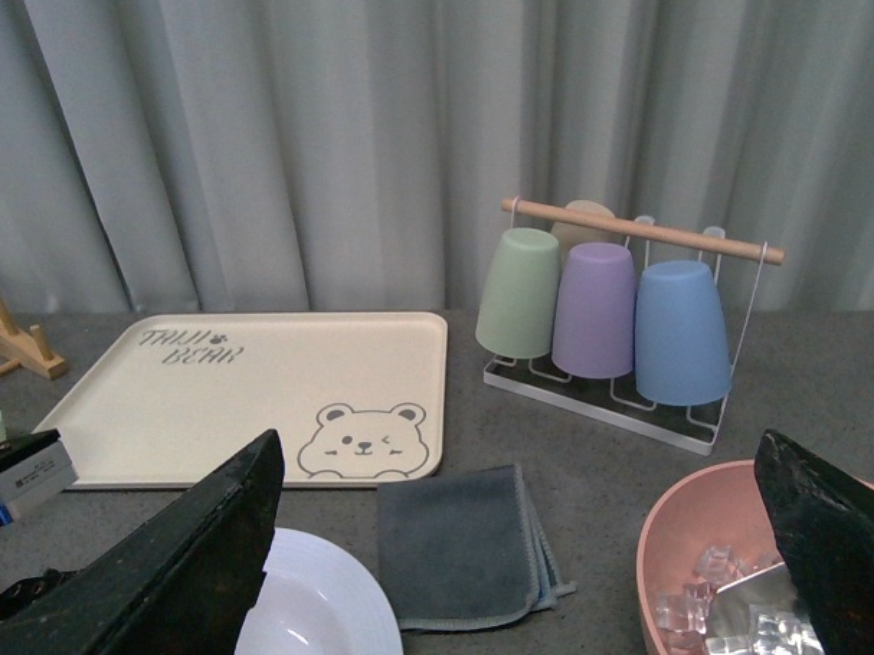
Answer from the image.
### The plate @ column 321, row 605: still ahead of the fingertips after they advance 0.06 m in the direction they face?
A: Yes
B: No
A: Yes

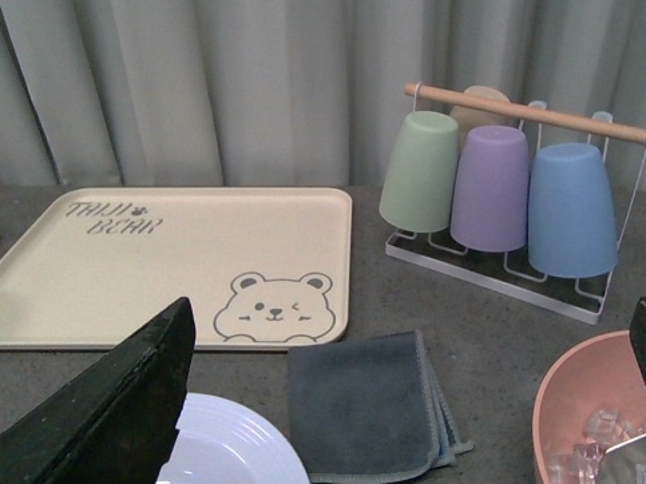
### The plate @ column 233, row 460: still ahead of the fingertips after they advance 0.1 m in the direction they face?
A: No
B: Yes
B: Yes

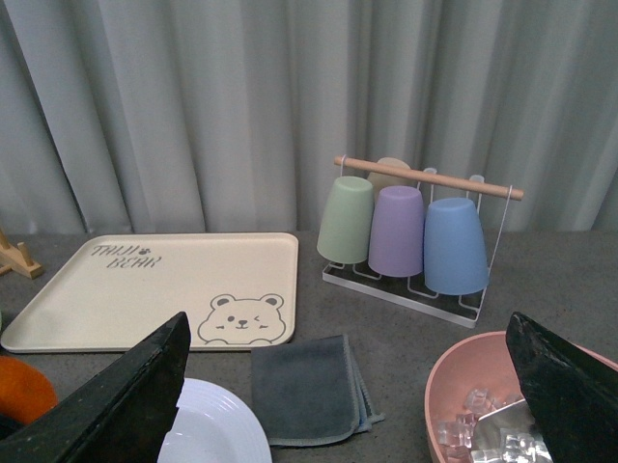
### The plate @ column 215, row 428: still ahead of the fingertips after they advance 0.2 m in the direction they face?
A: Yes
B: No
B: No

